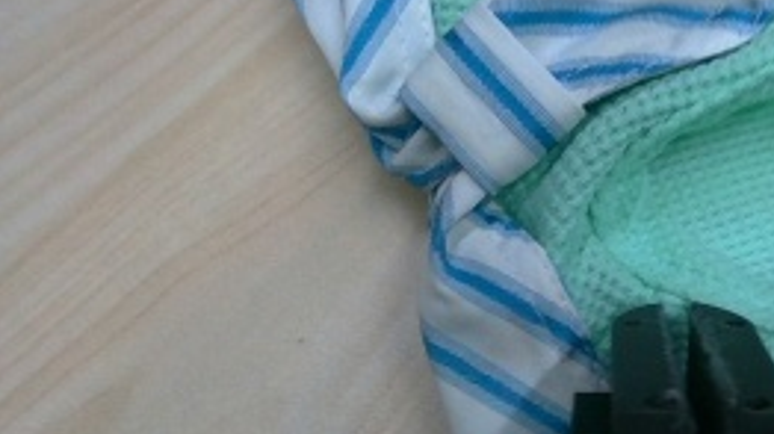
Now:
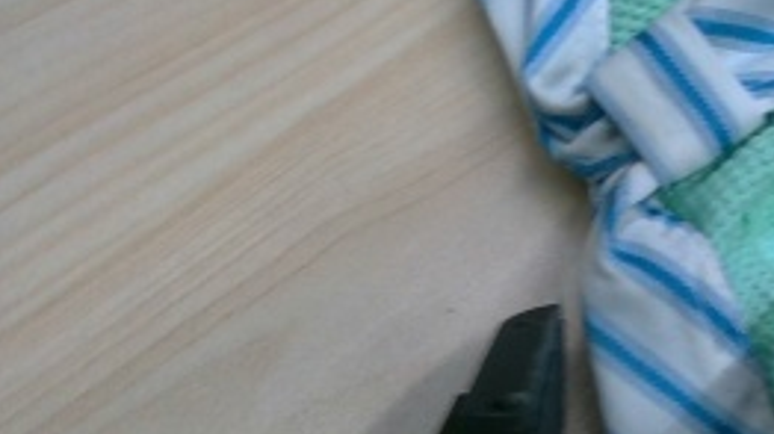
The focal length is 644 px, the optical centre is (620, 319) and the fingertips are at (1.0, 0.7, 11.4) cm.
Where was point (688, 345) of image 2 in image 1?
[533, 358]
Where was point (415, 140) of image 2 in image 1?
[253, 164]
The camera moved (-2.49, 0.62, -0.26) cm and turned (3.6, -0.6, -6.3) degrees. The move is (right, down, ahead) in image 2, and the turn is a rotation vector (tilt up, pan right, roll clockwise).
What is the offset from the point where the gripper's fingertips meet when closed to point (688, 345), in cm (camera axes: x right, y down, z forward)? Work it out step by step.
In image 1: (533, 358)
Lens distortion: small
Corrected for the turn = (533, 358) rotated by (-3.6, 0.6, 6.3) degrees = (533, 389)
Shift in x = 533 − 688 = -155 px
Pixels from centre = 533 − 620 = -87 px
Depth = (focal length × move right − pixels from centre × move ahead) ÷ shift = (644 × (-2.49) − (-87) × (-0.26)) ÷ (-155) = (-1603.56 − 22.62) ÷ (-155) = -1626.18 ÷ (-155) = 10.5 cm
Right of the camera = (x − centre x) × depth ÷ focal length = (688 − 620) × 10.5 ÷ 644 = 1.1 cm
Down from the camera = (y − centre y) × depth ÷ focal length = (345 − 319) × 10.5 ÷ 644 = 0.4 cm
From the fingertips = (right, down, depth) − fingertips = (1.1, 0.4, 10.5) − (1.0, 0.7, 11.4) = (0.1, -0.3, -0.9) cm
Between the fingers? yes
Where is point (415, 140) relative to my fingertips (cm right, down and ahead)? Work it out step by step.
In image 1: (253, 164)
Lens distortion: small
Corrected for the turn = (253, 164) rotated by (-3.6, 0.6, 6.3) degrees = (284, 169)
Shift in x = 284 − 415 = -131 px
Pixels from centre = 284 − 620 = -336 px
Depth = (focal length × move right − pixels from centre × move ahead) ÷ shift = (644 × (-2.49) − (-336) × (-0.26)) ÷ (-131) = (-1603.56 − 87.36) ÷ (-131) = -1690.92 ÷ (-131) = 12.9 cm
Right of the camera = (x − centre x) × depth ÷ focal length = (415 − 620) × 12.9 ÷ 644 = -4.1 cm
Down from the camera = (y − centre y) × depth ÷ focal length = (140 − 319) × 12.9 ÷ 644 = -3.6 cm
From the fingertips = (right, down, depth) − fingertips = (-4.1, -3.6, 12.9) − (1.0, 0.7, 11.4) = (-5.1, -4.3, 1.5) cm
Between the fingers? no
